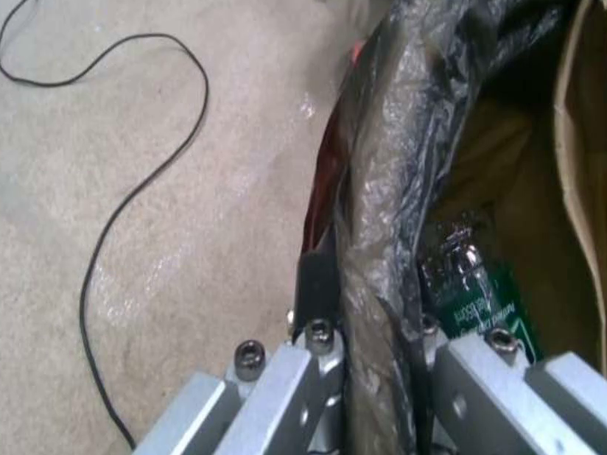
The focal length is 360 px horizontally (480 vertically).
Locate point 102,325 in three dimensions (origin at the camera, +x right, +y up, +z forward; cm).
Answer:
(-30.0, -11.0, 54.7)

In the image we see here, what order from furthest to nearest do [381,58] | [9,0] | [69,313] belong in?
[9,0] > [69,313] > [381,58]

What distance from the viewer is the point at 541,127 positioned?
17.2 centimetres

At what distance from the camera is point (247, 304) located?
54.1 cm

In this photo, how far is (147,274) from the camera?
582mm

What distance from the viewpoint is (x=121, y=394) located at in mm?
494

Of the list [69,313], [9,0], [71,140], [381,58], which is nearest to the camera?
[381,58]

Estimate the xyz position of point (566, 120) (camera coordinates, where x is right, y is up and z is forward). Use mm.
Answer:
(115, 35, 150)

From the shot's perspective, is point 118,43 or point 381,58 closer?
point 381,58

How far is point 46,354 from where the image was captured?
53.3 cm

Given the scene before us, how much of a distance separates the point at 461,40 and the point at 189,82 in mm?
793

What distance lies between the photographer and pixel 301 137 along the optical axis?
2.328 feet

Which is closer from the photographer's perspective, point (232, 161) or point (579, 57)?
point (579, 57)

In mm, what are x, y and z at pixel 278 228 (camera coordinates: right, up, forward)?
(-41, -2, 605)

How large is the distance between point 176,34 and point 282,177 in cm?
49.6

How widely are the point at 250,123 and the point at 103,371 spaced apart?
1.385ft

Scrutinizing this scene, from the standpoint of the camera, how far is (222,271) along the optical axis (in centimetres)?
57.3

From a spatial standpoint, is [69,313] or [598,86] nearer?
[598,86]

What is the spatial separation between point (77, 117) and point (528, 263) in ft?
2.891

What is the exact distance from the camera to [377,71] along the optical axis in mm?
123

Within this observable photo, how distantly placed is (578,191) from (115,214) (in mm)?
672

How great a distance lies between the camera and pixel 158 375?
50.2cm

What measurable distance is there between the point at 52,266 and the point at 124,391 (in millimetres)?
235
